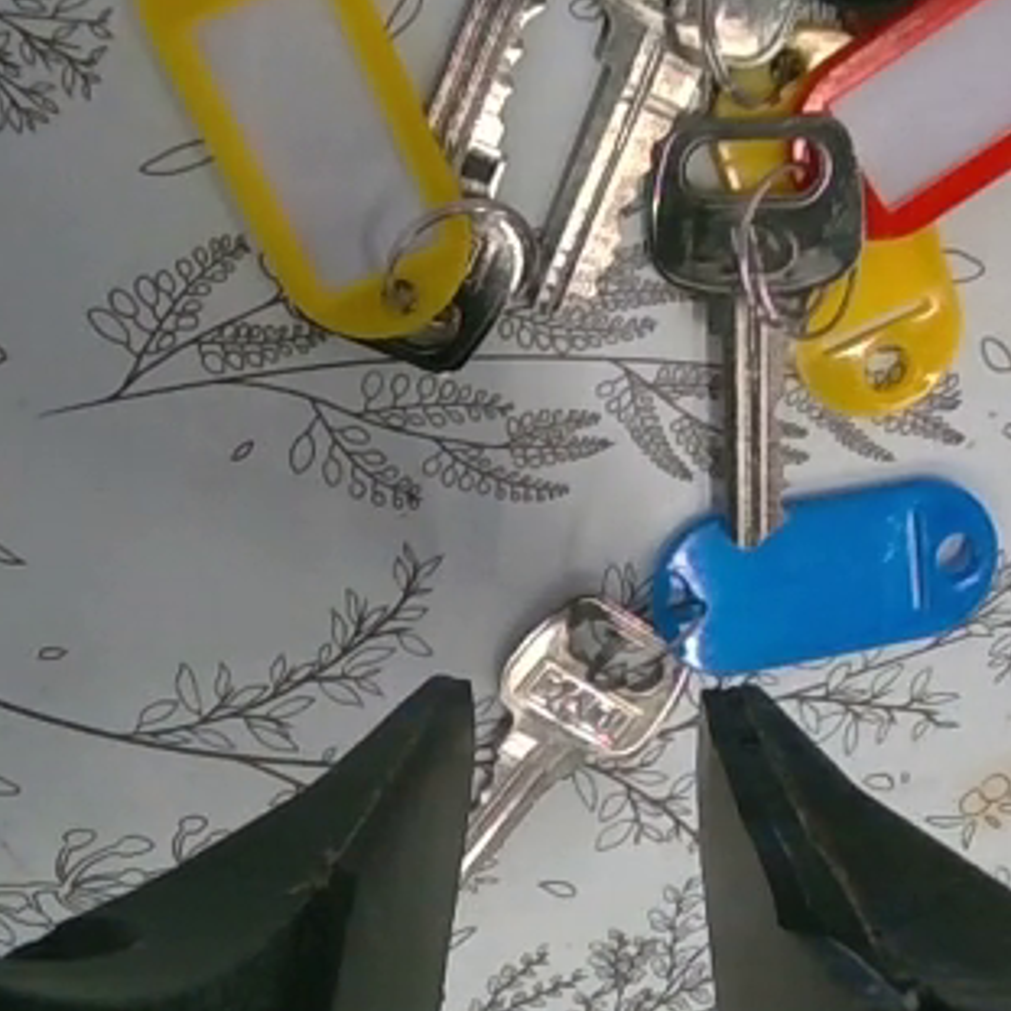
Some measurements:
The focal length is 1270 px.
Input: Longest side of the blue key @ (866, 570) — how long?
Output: 1.9 inches
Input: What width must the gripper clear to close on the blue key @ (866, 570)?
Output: 0.9 inches
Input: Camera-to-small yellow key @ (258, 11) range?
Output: 5.0 inches
